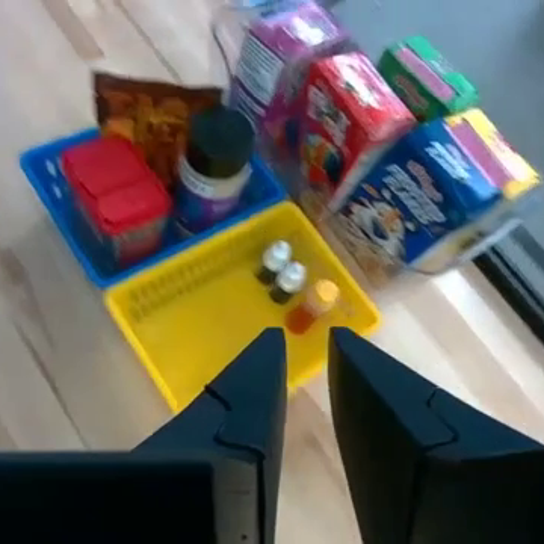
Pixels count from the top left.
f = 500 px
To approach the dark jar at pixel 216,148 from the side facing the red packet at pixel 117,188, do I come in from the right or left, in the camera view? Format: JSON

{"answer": "left"}

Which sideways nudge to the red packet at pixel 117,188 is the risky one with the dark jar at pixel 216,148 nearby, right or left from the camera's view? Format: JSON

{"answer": "right"}

